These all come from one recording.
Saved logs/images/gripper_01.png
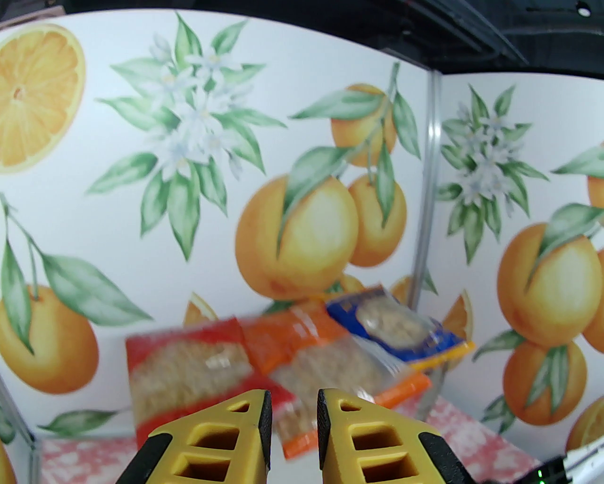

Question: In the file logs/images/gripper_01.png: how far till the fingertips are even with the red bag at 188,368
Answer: 173mm

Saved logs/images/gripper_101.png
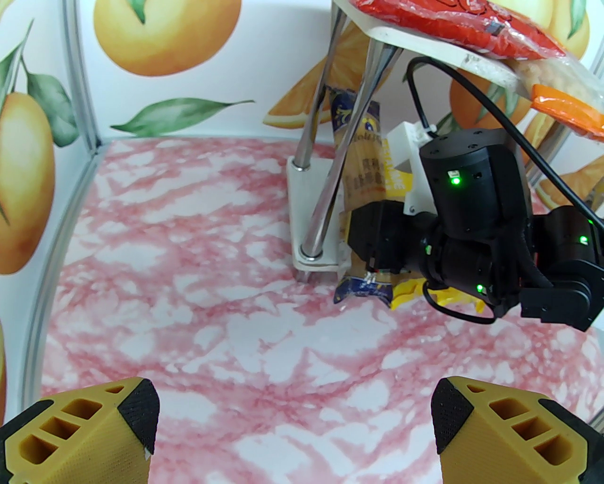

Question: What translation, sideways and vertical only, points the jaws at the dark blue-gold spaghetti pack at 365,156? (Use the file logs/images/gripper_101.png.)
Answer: 102mm to the right / 12mm up

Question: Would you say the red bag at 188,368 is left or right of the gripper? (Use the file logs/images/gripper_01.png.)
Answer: left

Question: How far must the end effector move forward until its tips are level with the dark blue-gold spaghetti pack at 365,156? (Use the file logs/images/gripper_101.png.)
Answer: 294mm

